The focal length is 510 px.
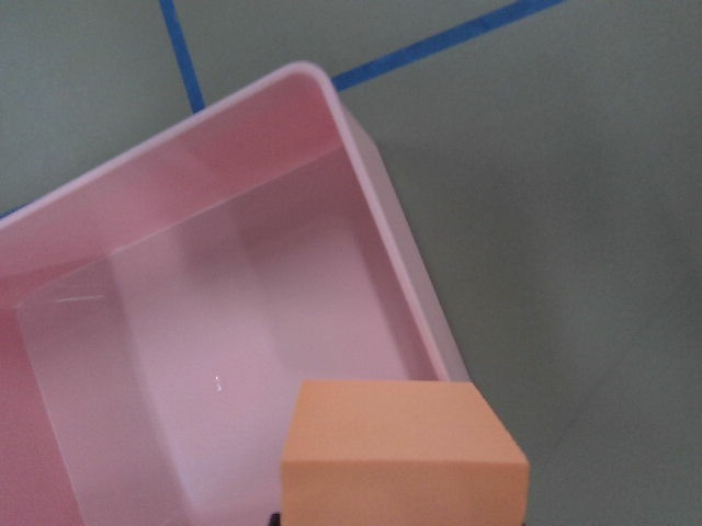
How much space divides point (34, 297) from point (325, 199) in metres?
0.237

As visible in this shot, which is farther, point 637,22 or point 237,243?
point 237,243

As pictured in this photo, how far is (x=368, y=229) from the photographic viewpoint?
29.9 centimetres

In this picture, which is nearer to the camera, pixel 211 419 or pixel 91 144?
pixel 211 419

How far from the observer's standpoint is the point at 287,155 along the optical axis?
290 millimetres

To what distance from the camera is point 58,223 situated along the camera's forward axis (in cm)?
27.3

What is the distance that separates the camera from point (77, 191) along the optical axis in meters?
0.240

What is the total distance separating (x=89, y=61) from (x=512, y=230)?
0.310 m

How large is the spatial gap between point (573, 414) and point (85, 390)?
0.325 m

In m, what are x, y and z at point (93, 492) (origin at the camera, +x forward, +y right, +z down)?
(0.366, -0.187, 0.168)

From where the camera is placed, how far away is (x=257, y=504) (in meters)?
0.327

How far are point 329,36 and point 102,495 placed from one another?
0.353 metres

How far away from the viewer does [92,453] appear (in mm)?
364

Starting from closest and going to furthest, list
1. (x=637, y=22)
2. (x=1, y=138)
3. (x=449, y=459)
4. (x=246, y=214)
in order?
(x=449, y=459), (x=637, y=22), (x=246, y=214), (x=1, y=138)

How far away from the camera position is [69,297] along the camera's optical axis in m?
0.365

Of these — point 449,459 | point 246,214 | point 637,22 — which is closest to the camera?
point 449,459

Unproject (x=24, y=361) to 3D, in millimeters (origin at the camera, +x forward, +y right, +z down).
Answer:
(361, -234, 72)

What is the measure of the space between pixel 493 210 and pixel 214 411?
0.218 meters

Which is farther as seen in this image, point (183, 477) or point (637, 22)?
point (183, 477)

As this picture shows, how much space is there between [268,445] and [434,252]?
0.533ft

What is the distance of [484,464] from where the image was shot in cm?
10.6

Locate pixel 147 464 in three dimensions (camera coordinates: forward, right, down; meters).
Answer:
(0.351, -0.142, 0.141)

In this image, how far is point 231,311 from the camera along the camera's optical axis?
12.89 inches
